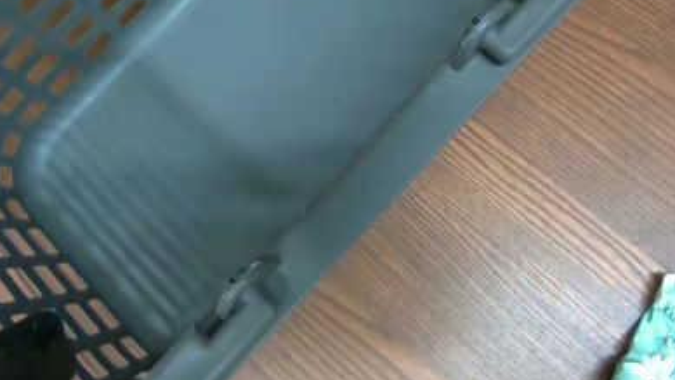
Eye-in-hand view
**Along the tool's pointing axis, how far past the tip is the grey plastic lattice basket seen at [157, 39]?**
37 centimetres ahead.

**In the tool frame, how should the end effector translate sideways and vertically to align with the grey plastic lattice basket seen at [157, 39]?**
You'd move 15 centimetres left and 5 centimetres down.

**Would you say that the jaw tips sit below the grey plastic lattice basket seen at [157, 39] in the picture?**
Yes.

